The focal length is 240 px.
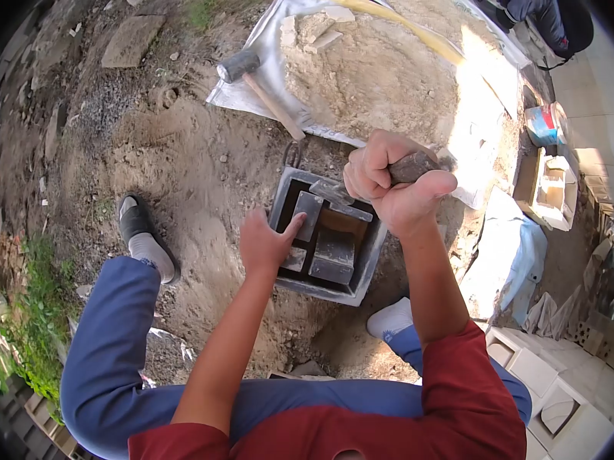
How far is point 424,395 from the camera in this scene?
23.5 centimetres

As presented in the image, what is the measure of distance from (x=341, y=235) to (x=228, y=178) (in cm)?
31.1

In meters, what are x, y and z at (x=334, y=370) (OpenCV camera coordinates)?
(0.090, 0.456, 0.667)

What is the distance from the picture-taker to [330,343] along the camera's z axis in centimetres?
65.1

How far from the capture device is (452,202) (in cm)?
62.2

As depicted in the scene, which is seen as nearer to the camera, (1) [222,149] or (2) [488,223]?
(1) [222,149]

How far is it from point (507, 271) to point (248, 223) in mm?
943

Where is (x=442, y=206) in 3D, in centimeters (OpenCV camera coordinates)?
(40.5, -7.4, 62.7)

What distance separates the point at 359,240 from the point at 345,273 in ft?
0.342

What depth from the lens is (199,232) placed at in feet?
1.908

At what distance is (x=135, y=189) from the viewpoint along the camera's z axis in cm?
53.0

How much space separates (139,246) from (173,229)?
0.388ft

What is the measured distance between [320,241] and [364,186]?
0.336 m

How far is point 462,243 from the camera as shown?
646 mm

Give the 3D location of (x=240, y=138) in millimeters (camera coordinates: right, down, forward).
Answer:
(-168, -234, 554)

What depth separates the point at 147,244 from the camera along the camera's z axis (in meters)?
0.486

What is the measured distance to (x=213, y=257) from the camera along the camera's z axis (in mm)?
597

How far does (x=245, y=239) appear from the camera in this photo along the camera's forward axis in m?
0.457

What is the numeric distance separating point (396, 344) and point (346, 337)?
184mm

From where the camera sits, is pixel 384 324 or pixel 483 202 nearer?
pixel 384 324

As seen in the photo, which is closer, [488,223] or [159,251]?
[159,251]
